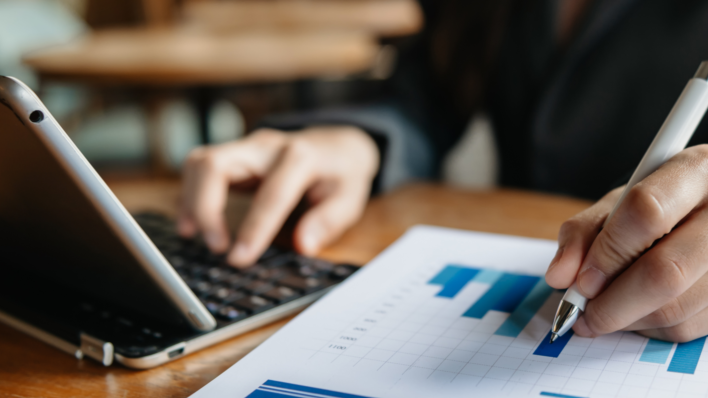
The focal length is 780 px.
Tell me how far into the scene pixel column 270, row 205 sits, measured from the camera.
a: 14 centimetres b: 46 centimetres c: 25 centimetres
b
What is the direct line distance between pixel column 626, row 341 and the white pen at column 653, row 162?
a: 4 centimetres b: 8 centimetres
b
Work out how far the black keyboard is from the camera's viewpoint.
a: 116 centimetres b: 40 centimetres c: 68 centimetres d: 24 centimetres
b
distance camera the white pen at column 653, row 162
a: 327 centimetres b: 32 centimetres c: 70 centimetres d: 151 centimetres
b
So how far is the black keyboard at column 245, row 281 from pixel column 270, row 205?
a: 7 centimetres b: 10 centimetres
a
Which object has the greater depth, pixel column 626, row 341 or pixel column 250, row 165?
a: pixel column 626, row 341 b: pixel column 250, row 165
b
